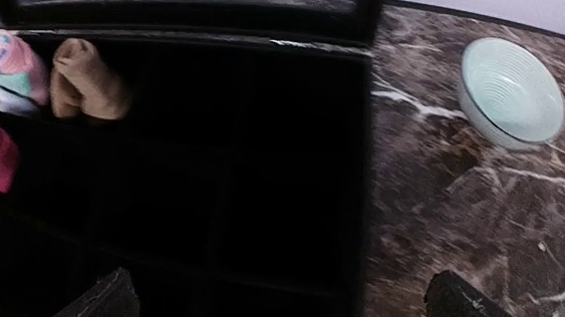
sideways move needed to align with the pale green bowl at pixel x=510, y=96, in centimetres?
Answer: Estimate: 20.9 cm to the right.
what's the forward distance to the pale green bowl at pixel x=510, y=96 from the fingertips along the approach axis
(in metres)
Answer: 0.193 m or so.
